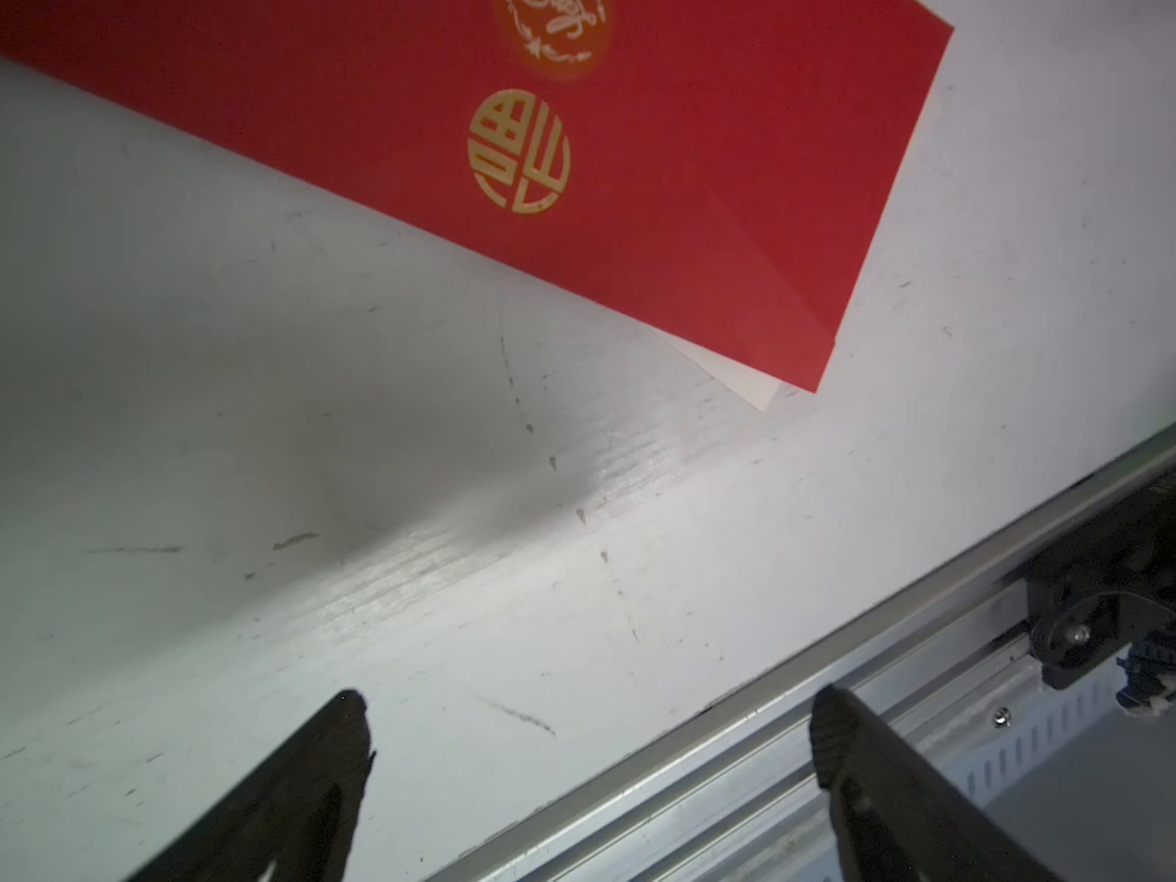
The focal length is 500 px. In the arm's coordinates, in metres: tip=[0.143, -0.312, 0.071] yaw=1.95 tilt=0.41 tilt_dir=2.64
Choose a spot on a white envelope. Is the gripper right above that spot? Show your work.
White envelope: pixel (739, 375)
Going straight down, the gripper lands at: (540, 567)
Offset right in the picture ≈ 0.066 m
Offset up in the picture ≈ 0.053 m
Picture right, in the arm's axes = (cos(yaw), sin(yaw)) = (cos(1.95), sin(1.95)) = (-0.370, 0.929)
Picture up, in the arm's axes = (-sin(yaw), cos(yaw)) = (-0.929, -0.370)
Move = offset right × picture right + offset up × picture up = 0.066 × (-0.370, 0.929) + 0.053 × (-0.929, -0.370) = (-0.074, 0.042) m
Goal = tip + move = (0.143, -0.312) + (-0.074, 0.042) = (0.069, -0.270) m
Distance to move = √((-0.074)² + 0.042²) = 0.085 m
Lined up (within 0.02 m)? 0.085 ≥ 0.02, so no
